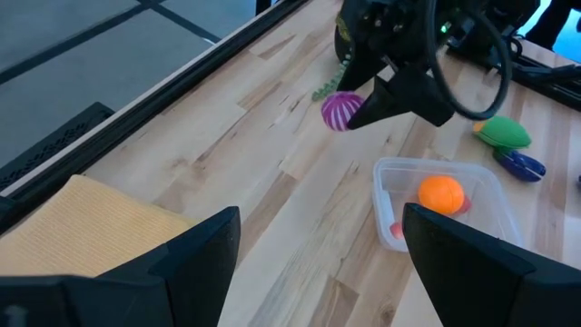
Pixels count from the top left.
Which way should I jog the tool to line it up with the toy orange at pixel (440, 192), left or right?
Right
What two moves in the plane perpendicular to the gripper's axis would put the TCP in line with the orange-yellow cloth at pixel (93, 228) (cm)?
21.4 cm left, then 10.5 cm down
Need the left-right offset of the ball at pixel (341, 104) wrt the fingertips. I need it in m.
0.047 m right
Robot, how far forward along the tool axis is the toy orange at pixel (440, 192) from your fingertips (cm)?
24.2 cm
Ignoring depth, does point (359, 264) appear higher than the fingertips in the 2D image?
No
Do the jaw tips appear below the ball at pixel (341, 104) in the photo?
Yes
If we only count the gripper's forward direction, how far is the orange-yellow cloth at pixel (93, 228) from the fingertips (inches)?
6.3 in
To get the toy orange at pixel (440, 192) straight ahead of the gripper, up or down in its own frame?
Down
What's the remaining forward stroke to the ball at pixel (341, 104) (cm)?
25.8 cm
